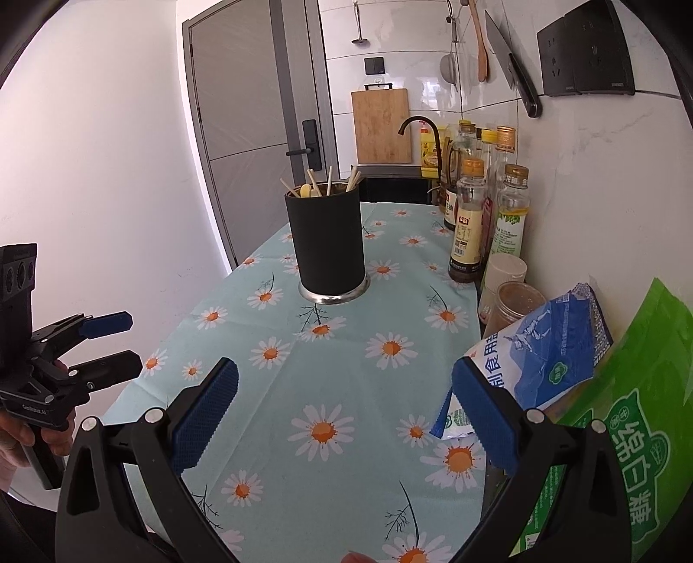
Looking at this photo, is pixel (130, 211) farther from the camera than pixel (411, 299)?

Yes

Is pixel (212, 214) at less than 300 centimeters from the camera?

Yes

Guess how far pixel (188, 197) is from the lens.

Roughly 145.4 centimeters

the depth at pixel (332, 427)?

Roughly 24.2 centimeters

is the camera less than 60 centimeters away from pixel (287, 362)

Yes

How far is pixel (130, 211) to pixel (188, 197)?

Roughly 45.6 centimeters

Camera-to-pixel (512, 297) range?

Roughly 24.8 centimeters

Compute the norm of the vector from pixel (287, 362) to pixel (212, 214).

Roughly 169.1 centimeters

